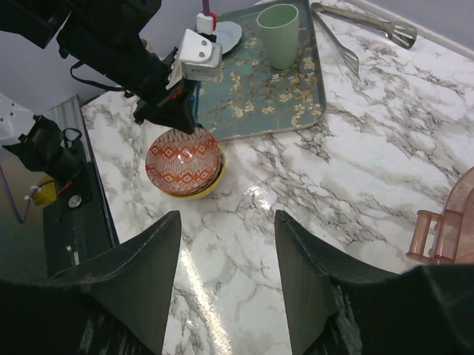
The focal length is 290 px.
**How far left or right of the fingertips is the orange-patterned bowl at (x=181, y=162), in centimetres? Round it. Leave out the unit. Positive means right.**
-9

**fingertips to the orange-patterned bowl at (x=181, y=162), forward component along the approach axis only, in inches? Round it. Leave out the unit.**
10

